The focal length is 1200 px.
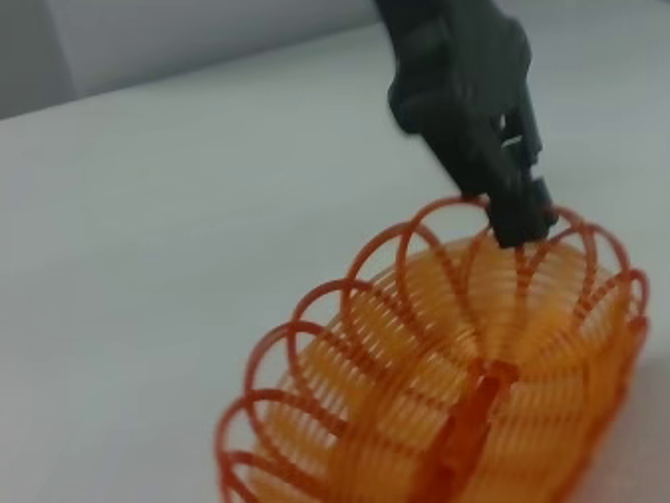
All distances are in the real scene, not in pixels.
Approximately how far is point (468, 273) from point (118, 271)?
0.713ft

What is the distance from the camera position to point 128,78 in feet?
2.874

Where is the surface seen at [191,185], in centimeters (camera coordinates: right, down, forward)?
(-8.1, -3.7, 68.8)

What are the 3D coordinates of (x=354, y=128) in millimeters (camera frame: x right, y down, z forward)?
(12, -74, 724)

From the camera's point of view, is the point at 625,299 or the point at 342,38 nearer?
the point at 625,299

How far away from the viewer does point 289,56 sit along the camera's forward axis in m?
0.873

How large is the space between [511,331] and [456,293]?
26 millimetres

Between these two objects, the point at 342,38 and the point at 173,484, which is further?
the point at 342,38

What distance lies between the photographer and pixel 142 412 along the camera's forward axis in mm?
489

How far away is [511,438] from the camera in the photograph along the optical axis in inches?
16.33

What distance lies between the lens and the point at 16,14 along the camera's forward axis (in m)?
1.051

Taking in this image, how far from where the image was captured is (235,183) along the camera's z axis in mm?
681

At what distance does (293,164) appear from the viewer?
27.28 inches

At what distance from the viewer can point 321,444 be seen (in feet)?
1.380

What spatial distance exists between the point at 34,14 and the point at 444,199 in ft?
1.974

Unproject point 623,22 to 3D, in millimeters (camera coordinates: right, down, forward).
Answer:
(196, -156, 812)

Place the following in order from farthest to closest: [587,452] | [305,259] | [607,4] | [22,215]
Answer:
[607,4]
[22,215]
[305,259]
[587,452]

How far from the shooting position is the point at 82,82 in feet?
2.852

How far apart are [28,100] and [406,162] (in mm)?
527

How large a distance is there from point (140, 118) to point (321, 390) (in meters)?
0.416

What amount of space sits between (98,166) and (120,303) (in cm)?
18.7

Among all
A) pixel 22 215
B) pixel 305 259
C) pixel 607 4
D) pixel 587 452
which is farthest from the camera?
pixel 607 4
